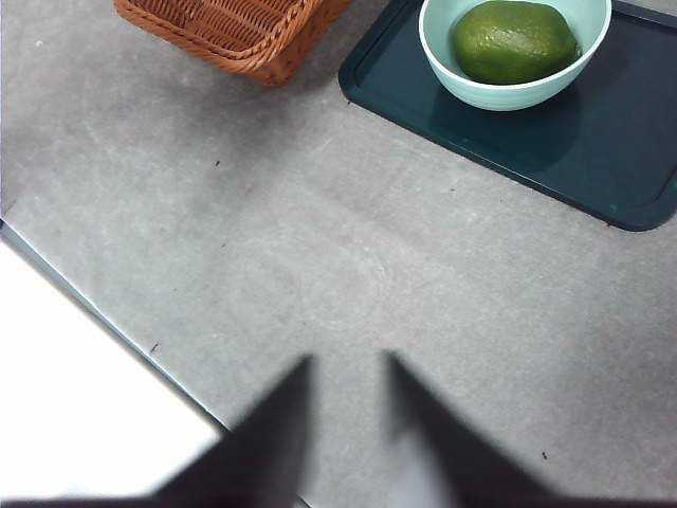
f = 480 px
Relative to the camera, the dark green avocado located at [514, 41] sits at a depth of 31.5 cm.
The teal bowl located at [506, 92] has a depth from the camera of 29.8 cm.
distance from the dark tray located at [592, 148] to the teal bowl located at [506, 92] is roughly 8.0 cm
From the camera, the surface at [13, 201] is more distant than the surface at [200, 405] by 11.2 cm.
